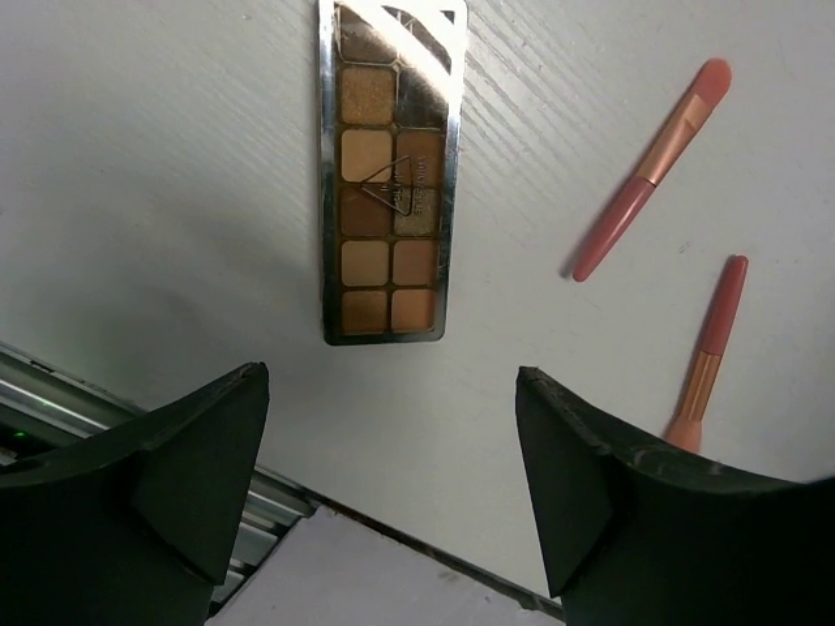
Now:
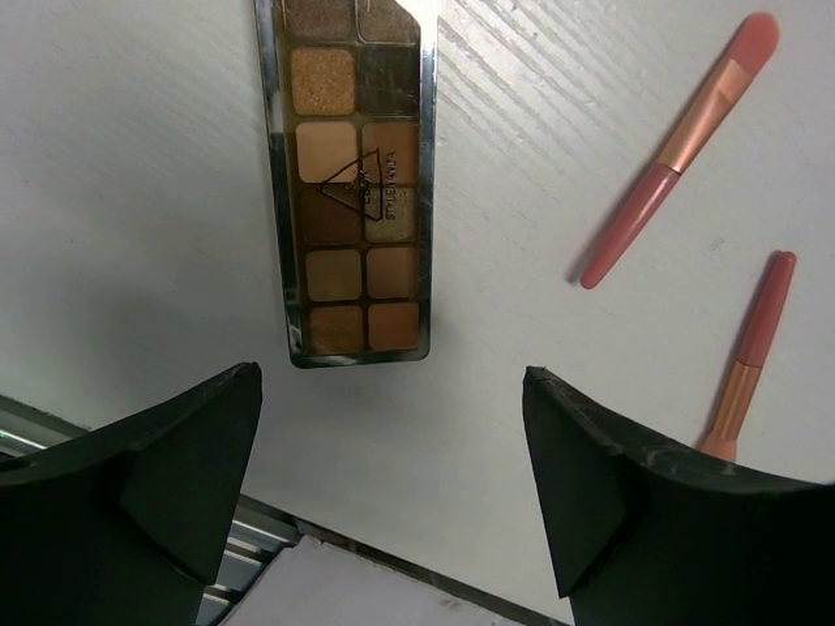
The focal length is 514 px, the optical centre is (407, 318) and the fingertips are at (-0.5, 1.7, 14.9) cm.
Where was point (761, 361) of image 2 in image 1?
[721, 351]
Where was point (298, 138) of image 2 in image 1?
[342, 143]
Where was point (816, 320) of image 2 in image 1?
[764, 316]
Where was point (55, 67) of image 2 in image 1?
[140, 74]
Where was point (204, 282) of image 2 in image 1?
[251, 266]
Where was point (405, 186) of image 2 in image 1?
[430, 188]
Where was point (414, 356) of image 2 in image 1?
[430, 337]
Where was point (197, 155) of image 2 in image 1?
[254, 154]
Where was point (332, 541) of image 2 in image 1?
[344, 512]
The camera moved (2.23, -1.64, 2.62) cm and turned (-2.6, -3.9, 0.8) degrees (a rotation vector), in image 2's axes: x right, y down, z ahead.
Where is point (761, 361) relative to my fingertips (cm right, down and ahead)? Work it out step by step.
Match in image 1: (721, 351)
Lens distortion: small
Without the rotation = (721, 351) rotated by (2.6, 3.9, -0.8) degrees = (771, 324)
Shift in y = 324 − 361 = -37 px
Pixels from centre = 324 − 318 = 6 px
Depth = (focal length × move down − pixels from centre × move ahead) ÷ shift = (514 × (-1.64) − 6 × 2.62) ÷ (-37) = (-842.96 − 15.72) ÷ (-37) = -858.68 ÷ (-37) = 23.2 cm
Right of the camera ≈ 16.2 cm
Down from the camera ≈ 2.0 cm
Offset = (right, down, depth) − fingertips = (16.2, 2.0, 23.2) − (-0.5, 1.7, 14.9) = (16.7, 0.3, 8.3) cm
Between the fingers? no
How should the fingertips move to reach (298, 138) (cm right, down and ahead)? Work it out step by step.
Match in image 1: (342, 143)
Lens distortion: small
Without the rotation = (342, 143) rotated by (2.6, 3.9, -0.8) degrees = (374, 118)
Shift in x = 374 − 298 = 76 px
Pixels from centre = 374 − 407 = -33 px
Depth = (focal length × move right − pixels from centre × move ahead) ÷ shift = (514 × 2.23 − (-33) × 2.62) ÷ 76 = (1146.22 − (-86.46)) ÷ 76 = 1232.68 ÷ 76 = 16.2 cm
Right of the camera = (x − centre x) × depth ÷ focal length = (298 − 407) × 16.2 ÷ 514 = -3.4 cm
Down from the camera = (y − centre y) × depth ÷ focal length = (138 − 318) × 16.2 ÷ 514 = -5.7 cm
Offset = (right, down, depth) − fingertips = (-3.4, -5.7, 16.2) − (-0.5, 1.7, 14.9) = (-2.9, -7.4, 1.3) cm
Between the fingers? no
